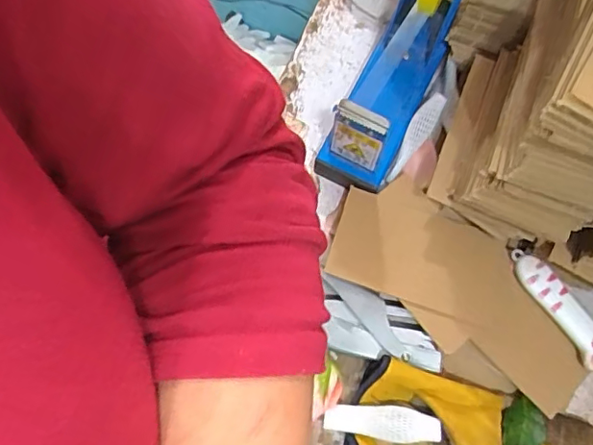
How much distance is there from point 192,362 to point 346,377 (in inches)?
11.55

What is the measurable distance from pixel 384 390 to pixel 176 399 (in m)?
0.289

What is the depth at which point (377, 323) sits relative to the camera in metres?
0.466

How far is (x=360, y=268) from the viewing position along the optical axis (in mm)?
467

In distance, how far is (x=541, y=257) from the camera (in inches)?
18.37

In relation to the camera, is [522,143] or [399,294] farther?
[399,294]

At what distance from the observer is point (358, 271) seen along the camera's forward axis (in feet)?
1.532

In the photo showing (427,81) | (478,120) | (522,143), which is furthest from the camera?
(427,81)

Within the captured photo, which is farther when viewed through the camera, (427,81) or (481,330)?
(427,81)

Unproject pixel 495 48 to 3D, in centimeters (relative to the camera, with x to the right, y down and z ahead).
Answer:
(17.9, -15.6, 49.4)

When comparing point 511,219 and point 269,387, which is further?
point 511,219

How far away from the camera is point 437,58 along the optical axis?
1.770 feet

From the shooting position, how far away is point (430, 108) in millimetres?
492

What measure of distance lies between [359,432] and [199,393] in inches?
10.83

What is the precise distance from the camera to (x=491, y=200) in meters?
0.403

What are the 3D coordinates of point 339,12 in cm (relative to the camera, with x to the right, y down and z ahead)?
(4.7, -22.6, 59.6)

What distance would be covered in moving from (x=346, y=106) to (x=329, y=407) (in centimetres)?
23.5

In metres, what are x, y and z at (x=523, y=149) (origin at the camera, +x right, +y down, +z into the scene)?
(0.138, -0.044, 0.335)

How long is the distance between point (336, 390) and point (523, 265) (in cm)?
18.9

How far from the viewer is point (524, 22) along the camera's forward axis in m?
0.451

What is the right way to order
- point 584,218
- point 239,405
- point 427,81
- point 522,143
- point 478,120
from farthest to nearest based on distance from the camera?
point 427,81, point 478,120, point 584,218, point 522,143, point 239,405

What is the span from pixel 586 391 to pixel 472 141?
0.235m

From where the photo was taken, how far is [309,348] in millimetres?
215
